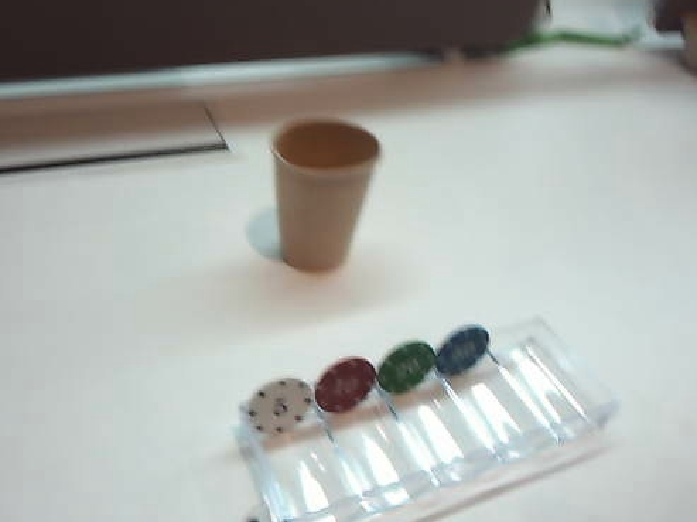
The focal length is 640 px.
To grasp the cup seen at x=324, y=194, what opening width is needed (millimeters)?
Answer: 61 millimeters.
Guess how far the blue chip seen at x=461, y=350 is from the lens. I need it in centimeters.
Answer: 39.1 centimeters.
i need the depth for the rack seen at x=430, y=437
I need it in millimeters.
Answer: 367 millimeters.
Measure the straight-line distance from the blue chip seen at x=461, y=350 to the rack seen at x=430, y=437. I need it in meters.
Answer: 0.058 meters.
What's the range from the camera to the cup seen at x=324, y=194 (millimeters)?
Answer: 411 millimeters.
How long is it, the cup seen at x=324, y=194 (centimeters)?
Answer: 10.7 centimeters.
